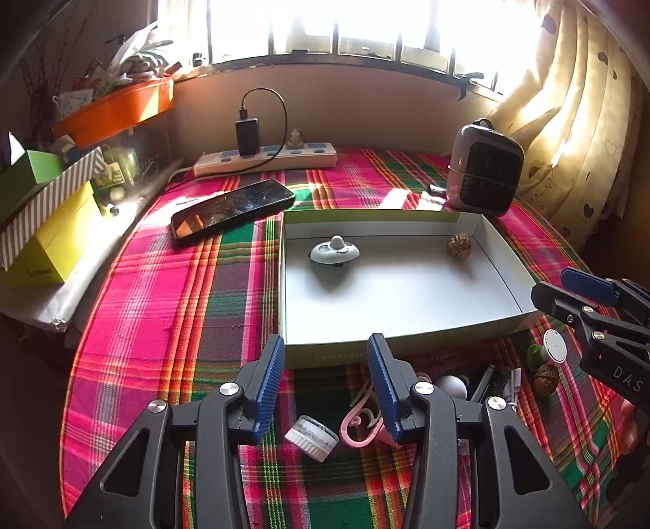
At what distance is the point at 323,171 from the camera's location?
38.8cm

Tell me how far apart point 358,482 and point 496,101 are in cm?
76.4

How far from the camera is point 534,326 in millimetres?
189

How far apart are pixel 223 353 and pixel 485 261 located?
0.928 ft

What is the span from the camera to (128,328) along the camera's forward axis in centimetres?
17.5

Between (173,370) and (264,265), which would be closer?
(173,370)

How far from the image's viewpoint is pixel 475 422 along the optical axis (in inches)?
2.38

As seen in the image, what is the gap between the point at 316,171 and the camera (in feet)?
1.275

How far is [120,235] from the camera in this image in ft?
0.956

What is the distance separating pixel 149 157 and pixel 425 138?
2.042 ft

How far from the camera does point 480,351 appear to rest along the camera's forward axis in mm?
174

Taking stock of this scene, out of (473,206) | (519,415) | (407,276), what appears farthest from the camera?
(473,206)

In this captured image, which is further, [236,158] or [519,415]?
[236,158]

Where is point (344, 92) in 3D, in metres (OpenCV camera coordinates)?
(0.042, -0.393, 0.433)

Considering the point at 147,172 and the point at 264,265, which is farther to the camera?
the point at 147,172

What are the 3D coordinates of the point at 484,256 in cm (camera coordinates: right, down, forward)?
(19.0, -2.4, 25.4)

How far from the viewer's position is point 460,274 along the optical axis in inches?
9.19

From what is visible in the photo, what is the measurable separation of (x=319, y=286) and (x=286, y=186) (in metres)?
0.202

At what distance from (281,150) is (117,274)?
0.332 m

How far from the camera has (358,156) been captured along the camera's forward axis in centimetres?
46.2

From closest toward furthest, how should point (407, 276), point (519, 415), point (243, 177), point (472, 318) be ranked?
point (519, 415), point (472, 318), point (407, 276), point (243, 177)

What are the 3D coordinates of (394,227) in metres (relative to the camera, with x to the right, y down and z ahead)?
(0.075, -0.053, 0.261)

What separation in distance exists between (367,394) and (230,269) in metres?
0.168
